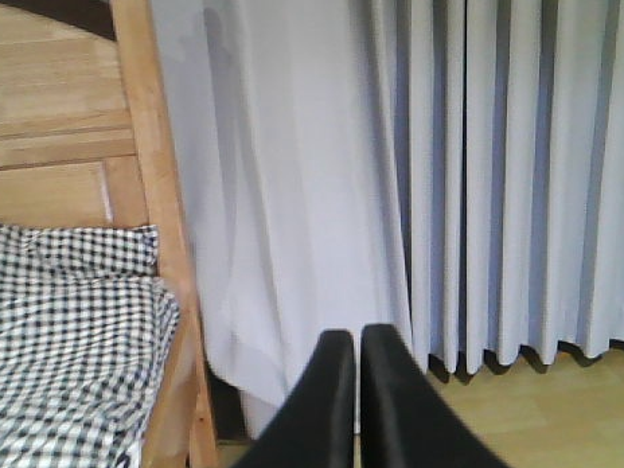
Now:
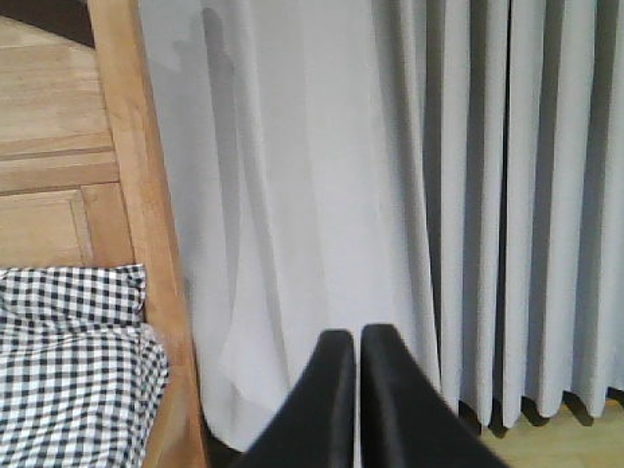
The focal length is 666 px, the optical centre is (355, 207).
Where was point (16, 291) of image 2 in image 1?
[50, 246]
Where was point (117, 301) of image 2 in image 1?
[134, 256]
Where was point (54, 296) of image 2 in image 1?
[81, 251]
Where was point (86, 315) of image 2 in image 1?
[109, 267]
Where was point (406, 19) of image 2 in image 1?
[378, 17]
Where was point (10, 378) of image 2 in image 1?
[52, 311]
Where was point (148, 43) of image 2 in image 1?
[158, 38]
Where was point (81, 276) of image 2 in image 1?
[103, 235]
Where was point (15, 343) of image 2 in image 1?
[52, 286]
